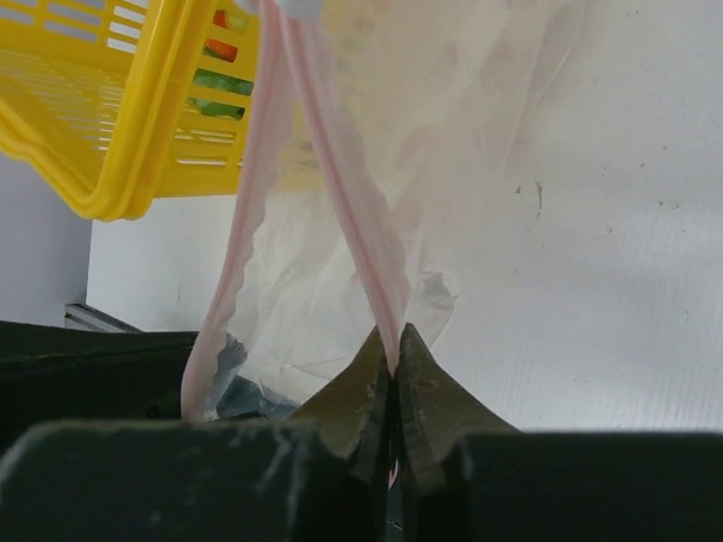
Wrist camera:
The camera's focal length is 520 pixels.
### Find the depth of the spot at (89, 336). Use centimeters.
about 14.5 cm

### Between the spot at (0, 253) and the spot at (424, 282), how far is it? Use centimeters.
about 57.5 cm

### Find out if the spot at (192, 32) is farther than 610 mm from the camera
no

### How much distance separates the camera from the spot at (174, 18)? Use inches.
about 9.4 in

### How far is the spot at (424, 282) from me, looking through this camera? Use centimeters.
about 41.3 cm

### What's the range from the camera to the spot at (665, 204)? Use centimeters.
about 32.0 cm

